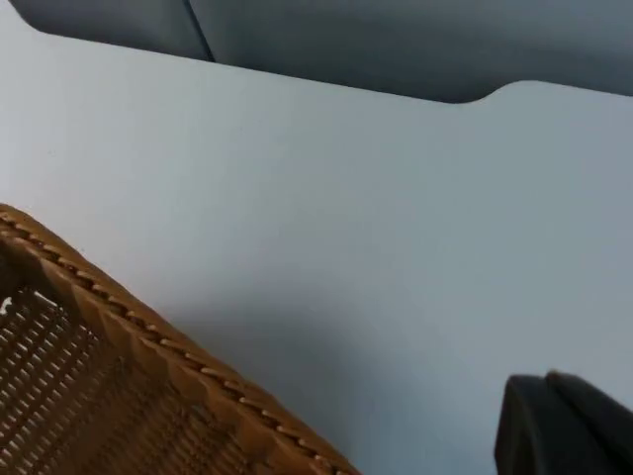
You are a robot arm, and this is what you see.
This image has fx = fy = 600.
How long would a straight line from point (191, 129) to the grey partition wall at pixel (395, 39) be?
around 17.7 cm
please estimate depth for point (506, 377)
around 41.2 cm
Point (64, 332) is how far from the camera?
around 41.6 cm
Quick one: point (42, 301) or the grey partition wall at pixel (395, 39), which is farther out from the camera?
the grey partition wall at pixel (395, 39)
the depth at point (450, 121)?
around 45.1 cm
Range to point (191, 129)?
around 46.2 cm
